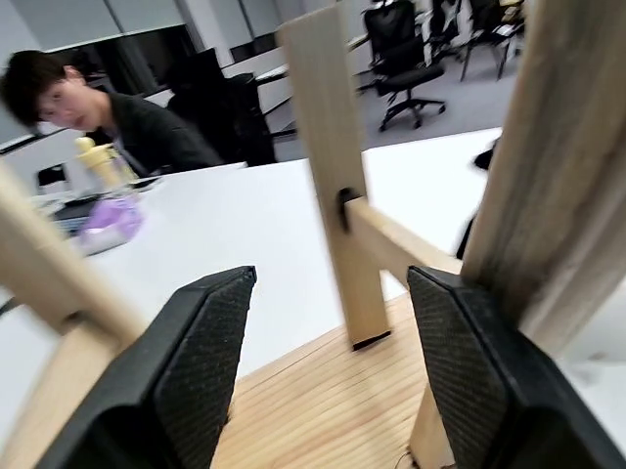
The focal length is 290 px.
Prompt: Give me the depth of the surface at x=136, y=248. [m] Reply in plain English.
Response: 0.570 metres.

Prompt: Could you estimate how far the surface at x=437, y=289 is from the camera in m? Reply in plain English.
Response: Close to 0.075 metres.

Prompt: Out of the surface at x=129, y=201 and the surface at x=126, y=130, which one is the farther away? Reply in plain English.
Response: The surface at x=126, y=130 sits farther back.

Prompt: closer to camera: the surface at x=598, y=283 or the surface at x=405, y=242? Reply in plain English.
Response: The surface at x=598, y=283.

